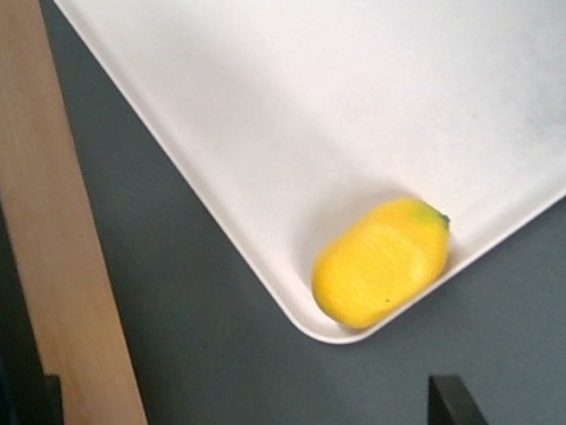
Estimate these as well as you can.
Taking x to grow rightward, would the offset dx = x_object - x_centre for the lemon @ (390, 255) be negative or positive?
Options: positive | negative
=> positive
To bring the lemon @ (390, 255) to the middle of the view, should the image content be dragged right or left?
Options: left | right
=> left
